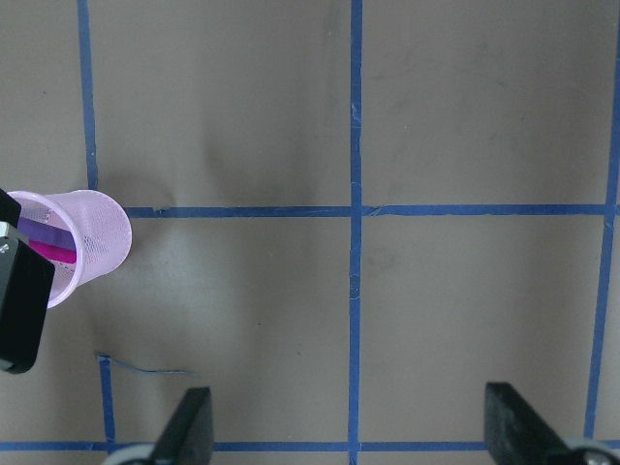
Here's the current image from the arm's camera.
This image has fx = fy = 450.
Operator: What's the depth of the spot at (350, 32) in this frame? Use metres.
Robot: 0.400 m
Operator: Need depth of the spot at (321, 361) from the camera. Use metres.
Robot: 0.444 m
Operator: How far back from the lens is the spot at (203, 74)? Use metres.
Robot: 0.406 m
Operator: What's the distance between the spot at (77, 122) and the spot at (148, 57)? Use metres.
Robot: 0.089 m
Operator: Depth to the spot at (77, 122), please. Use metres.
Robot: 0.413 m
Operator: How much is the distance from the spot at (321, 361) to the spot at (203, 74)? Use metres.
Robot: 0.293 m
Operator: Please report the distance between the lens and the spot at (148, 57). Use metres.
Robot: 0.405 m
